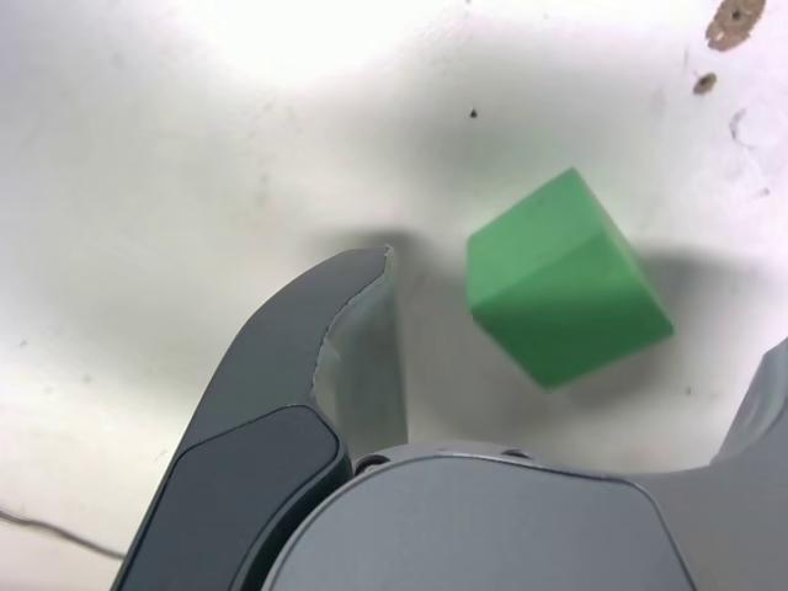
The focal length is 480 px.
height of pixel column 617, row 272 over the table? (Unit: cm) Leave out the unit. 4.3
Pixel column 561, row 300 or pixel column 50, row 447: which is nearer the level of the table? pixel column 50, row 447
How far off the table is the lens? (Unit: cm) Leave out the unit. 14.2
